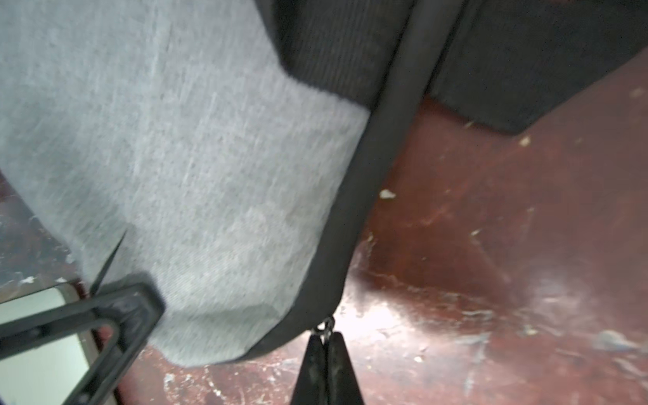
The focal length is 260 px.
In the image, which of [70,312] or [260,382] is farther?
[260,382]

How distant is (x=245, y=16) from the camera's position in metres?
0.073

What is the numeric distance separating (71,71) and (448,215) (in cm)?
15.5

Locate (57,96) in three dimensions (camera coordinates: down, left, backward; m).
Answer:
(-0.041, 0.109, -0.106)

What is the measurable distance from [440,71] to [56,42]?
0.468 ft

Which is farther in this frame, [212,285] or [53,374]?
[53,374]

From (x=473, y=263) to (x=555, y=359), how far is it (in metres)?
0.041

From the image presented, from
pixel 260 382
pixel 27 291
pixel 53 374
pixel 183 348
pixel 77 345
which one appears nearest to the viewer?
pixel 183 348

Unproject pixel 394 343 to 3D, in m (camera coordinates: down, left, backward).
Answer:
(0.058, -0.031, -0.117)

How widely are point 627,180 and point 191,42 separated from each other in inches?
5.49

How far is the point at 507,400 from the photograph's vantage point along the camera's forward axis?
0.104 meters

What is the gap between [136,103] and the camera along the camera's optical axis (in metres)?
0.092

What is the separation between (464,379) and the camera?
0.108 meters

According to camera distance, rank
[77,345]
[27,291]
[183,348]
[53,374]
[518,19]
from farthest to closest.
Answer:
[27,291] > [53,374] > [77,345] > [183,348] > [518,19]

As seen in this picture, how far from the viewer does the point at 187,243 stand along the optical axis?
0.322 feet

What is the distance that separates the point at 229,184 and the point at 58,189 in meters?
0.080

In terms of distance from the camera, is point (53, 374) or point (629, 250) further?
point (53, 374)

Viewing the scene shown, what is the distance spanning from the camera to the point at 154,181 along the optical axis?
0.097m

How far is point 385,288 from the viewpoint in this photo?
11.4 centimetres

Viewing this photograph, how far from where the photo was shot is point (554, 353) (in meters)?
0.095

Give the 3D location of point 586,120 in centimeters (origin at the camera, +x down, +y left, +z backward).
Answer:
(-2.4, -8.2, -8.1)

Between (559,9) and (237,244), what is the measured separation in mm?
123

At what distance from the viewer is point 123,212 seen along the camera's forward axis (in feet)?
0.341
